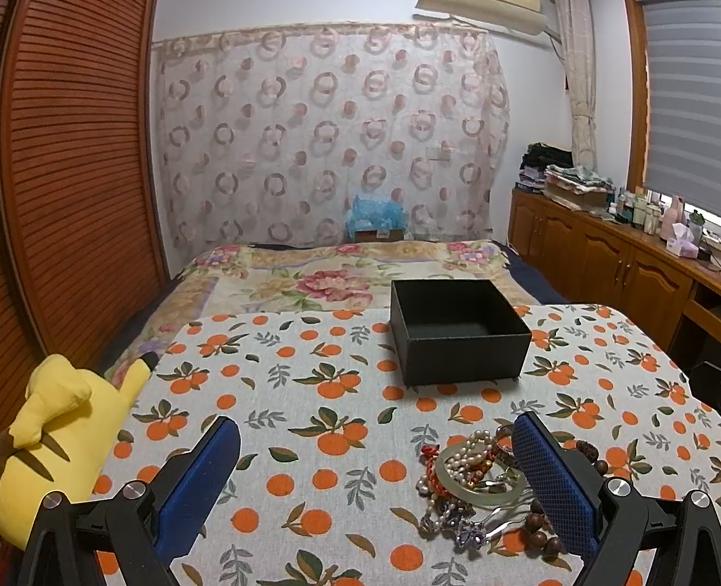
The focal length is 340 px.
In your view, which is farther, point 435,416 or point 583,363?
point 583,363

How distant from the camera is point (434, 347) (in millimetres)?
301

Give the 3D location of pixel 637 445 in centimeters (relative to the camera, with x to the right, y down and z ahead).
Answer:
(27.0, 14.2, 22.1)

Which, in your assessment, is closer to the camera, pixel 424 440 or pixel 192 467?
pixel 192 467

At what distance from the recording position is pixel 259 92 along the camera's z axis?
5.840 ft

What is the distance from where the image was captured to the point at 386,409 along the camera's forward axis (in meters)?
0.296

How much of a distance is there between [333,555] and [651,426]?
0.336 meters

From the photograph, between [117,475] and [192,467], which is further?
[117,475]

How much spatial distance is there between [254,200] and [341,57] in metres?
1.089

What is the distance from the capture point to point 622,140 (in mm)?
1456

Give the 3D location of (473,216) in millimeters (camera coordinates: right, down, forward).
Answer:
(770, -540, 2210)

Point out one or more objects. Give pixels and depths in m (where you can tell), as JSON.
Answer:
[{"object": "open black box", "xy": [457, 328]}, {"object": "orange-print cloth", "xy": [322, 387], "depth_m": 0.325}, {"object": "yellow plush toy", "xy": [58, 442]}, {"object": "pale green bangle", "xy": [478, 484]}, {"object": "floral blanket", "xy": [333, 272], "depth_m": 1.337}]

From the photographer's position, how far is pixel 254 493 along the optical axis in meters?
0.214

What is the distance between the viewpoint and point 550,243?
1.829 meters

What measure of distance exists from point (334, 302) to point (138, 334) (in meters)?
0.620

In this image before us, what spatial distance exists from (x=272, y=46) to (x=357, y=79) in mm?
597

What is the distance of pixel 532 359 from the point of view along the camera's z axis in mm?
355

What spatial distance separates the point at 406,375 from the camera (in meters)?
0.316
